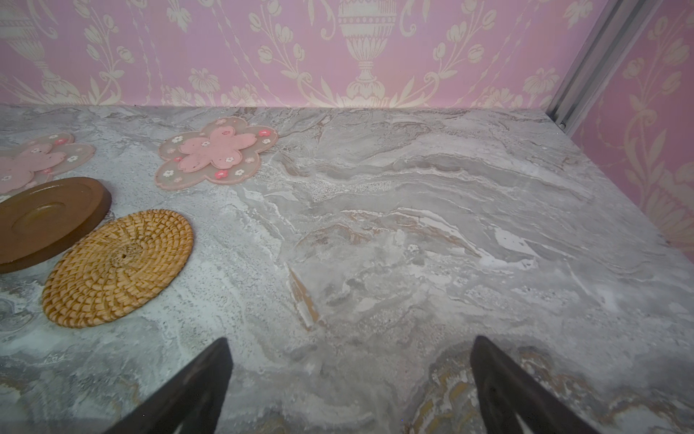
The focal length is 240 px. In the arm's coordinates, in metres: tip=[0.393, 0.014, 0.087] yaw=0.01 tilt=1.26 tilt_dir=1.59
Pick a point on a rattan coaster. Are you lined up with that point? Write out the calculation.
Rattan coaster: pixel (116, 266)
Going straight down, the gripper lands at: (349, 397)
Offset right in the image: about -0.196 m
Offset up in the image: about 0.087 m
Image right, in the arm's axes = (cos(yaw), sin(yaw)) = (cos(0.01), sin(0.01)) = (1.000, 0.010)
Image up, in the arm's axes = (-sin(yaw), cos(yaw)) = (-0.010, 1.000)
Move = offset right * image right + offset up * image up = -0.196 * (1.000, 0.010) + 0.087 * (-0.010, 1.000) = (-0.197, 0.085) m
Target = tip + move = (0.393, 0.014) + (-0.197, 0.085) = (0.196, 0.099) m
Distance to move = sqrt((-0.197)^2 + 0.085^2) = 0.215 m
Lined up (within 0.02 m)? 0.215 >= 0.02, so no
